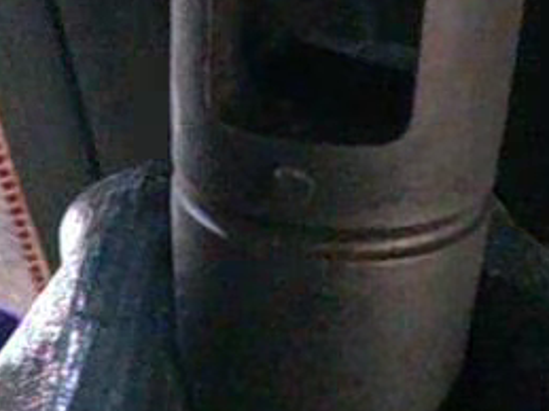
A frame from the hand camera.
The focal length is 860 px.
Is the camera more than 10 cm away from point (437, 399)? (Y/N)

N

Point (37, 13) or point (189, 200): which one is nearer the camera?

Point (189, 200)

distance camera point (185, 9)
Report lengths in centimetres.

6.1 cm

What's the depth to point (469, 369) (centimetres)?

7.0 cm

